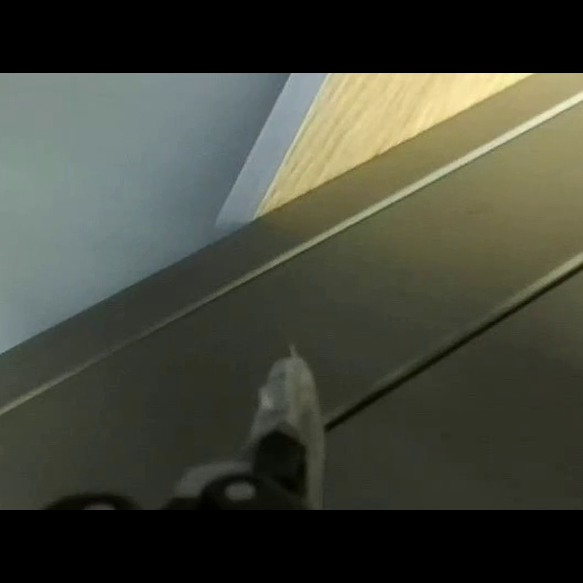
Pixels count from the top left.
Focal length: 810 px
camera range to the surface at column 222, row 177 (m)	0.364
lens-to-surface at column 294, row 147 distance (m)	0.329
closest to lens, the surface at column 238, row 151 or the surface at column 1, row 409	surface at column 1, row 409
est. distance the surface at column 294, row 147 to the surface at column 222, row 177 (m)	0.048
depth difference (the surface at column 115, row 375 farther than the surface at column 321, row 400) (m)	0.043
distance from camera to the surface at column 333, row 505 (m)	0.184
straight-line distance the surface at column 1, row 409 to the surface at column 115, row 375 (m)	0.038
